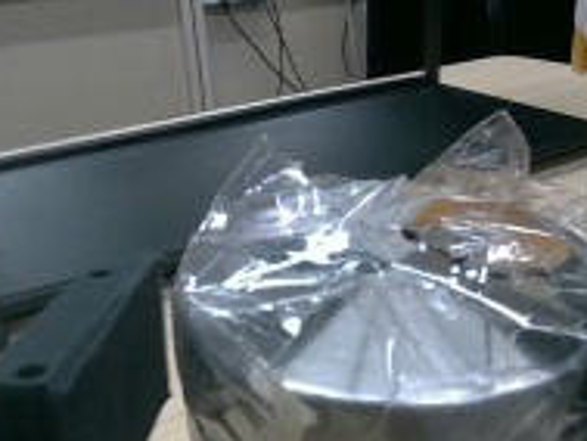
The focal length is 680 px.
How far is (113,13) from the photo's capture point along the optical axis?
5.440ft

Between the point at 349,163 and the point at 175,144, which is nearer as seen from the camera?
the point at 349,163

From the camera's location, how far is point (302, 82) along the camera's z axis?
6.443 ft

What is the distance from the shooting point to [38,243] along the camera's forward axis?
1.093ft

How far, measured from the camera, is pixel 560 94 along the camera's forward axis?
584 millimetres

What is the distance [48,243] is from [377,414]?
30.1 centimetres

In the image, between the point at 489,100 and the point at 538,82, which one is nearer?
the point at 489,100

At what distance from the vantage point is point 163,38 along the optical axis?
5.707 ft

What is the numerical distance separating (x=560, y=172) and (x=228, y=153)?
210mm

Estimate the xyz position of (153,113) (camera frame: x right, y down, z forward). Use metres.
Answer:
(-0.361, -0.278, 1.794)

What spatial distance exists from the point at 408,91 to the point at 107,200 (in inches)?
11.41

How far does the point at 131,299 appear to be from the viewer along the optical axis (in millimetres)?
86

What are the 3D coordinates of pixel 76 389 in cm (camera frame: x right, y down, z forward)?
(-2.2, 1.7, 6.8)

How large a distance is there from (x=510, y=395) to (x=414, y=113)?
1.525ft

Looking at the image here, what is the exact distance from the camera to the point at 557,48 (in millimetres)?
1411

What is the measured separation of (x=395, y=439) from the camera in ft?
0.20
